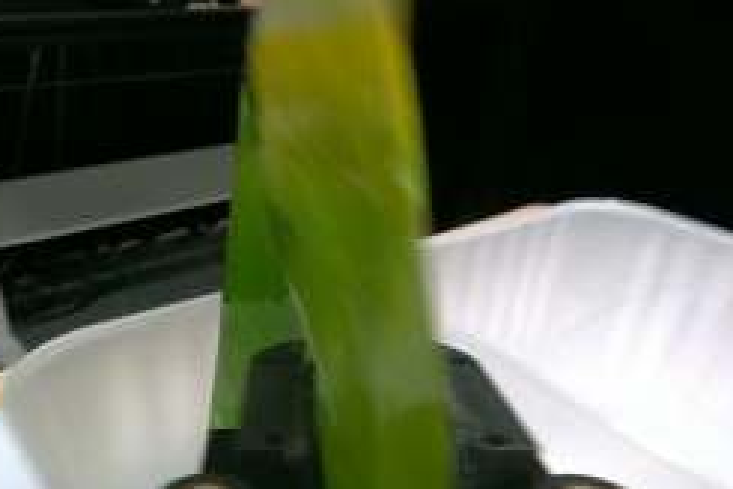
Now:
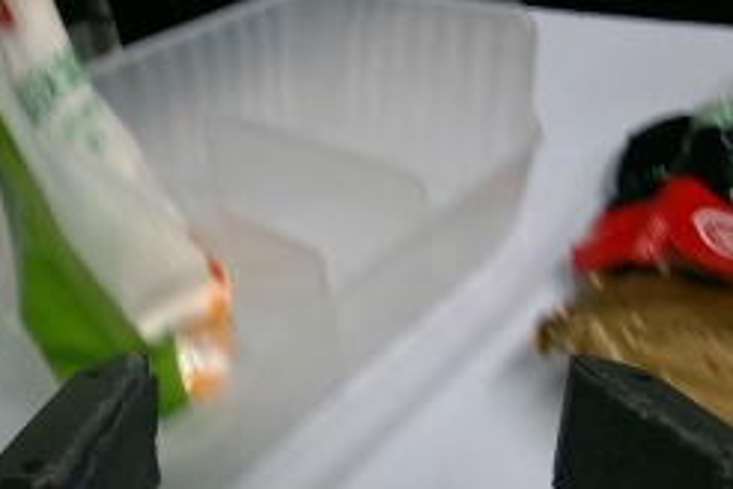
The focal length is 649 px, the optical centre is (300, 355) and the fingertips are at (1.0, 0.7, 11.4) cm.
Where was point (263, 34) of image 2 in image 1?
[532, 244]
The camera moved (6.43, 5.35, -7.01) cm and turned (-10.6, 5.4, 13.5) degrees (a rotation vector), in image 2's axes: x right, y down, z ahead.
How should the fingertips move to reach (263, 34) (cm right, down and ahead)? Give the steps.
Match in image 1: (532, 244)
Lens distortion: small
With the camera's turn undone = (532, 244) rotated by (10.6, -5.4, -13.5) degrees = (429, 74)
Parallax in x = 429 - 263 = 166 px
Pixels from centre = 429 - 300 = 129 px
Depth = (focal length * move right - pixels from centre * move ahead) / parallax = (649 * 6.43 - 129 * (-7.01)) / 166 = (4173.07 - (-904.29)) / 166 = 5077.36 / 166 = 30.6 cm
Right of the camera = (x - centre x) * depth / focal length = (263 - 300) * 30.6 / 649 = -1.7 cm
Down from the camera = (y - centre y) * depth / focal length = (34 - 355) * 30.6 / 649 = -15.1 cm
Offset = (right, down, depth) - fingertips = (-1.7, -15.1, 30.6) - (1.0, 0.7, 11.4) = (-2.7, -15.8, 19.2) cm
Is that point where the fingertips would close? no
